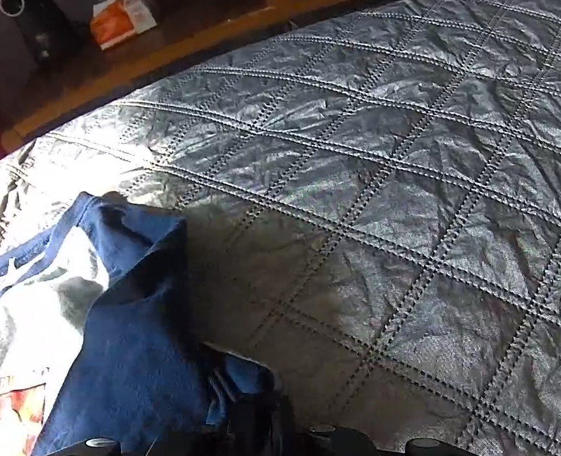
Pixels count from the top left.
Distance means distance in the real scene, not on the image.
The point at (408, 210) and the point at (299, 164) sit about 7.2 centimeters from each other.
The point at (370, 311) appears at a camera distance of 19.7 centimeters.
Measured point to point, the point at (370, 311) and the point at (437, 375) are 4.1 centimeters apart.
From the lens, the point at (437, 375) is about 17.0 centimeters away.
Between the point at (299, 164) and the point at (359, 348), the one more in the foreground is the point at (359, 348).
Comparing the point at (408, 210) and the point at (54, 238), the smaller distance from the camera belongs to the point at (408, 210).
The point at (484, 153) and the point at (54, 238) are 27.1 centimeters apart.
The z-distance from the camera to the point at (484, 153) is 23.4 centimeters.
